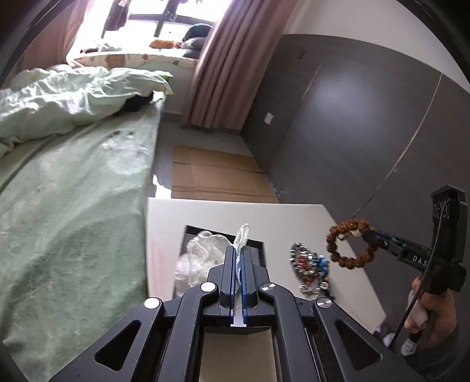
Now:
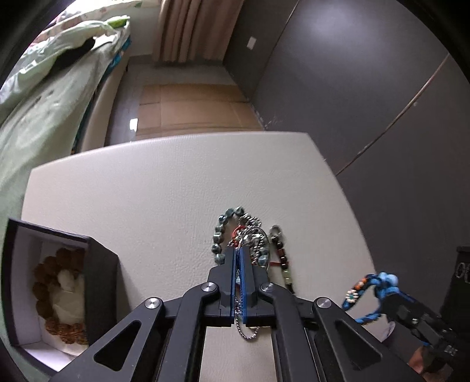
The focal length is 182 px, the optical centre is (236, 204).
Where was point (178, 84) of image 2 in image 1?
[204, 149]
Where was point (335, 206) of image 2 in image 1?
[342, 245]
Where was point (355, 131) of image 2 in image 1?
[351, 198]
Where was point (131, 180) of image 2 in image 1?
[244, 225]
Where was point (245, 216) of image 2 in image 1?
[302, 247]
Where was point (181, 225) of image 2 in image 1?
[275, 250]
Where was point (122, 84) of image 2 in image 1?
hidden
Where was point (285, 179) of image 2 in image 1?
[316, 231]
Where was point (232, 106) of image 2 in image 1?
[251, 176]
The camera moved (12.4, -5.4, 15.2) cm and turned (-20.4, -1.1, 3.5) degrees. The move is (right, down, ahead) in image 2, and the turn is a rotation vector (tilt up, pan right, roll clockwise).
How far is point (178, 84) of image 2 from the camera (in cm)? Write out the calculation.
Match in image 1: (204, 149)
Lens distortion: too large to triangulate
Depth by eye: about 95.7 cm
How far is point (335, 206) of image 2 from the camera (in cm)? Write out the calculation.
Match in image 1: (342, 245)
Lens distortion: too large to triangulate
Depth by eye: about 22.1 cm
